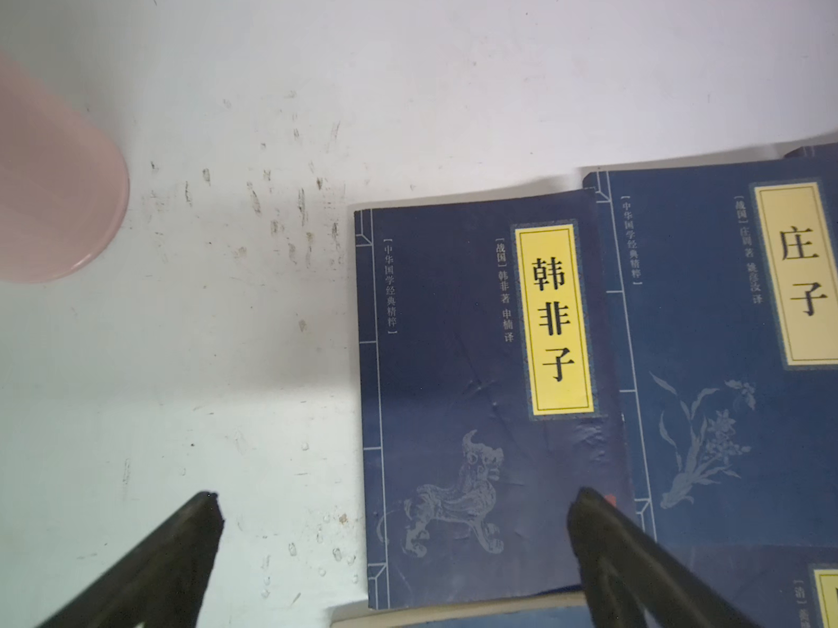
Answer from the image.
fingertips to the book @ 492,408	9.4cm
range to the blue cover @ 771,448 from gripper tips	20.1cm
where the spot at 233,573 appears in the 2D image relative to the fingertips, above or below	below
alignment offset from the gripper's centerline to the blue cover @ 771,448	right: 18.4cm / down: 4.9cm
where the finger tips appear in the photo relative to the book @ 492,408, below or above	below
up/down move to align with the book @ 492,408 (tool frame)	down: 3.4cm
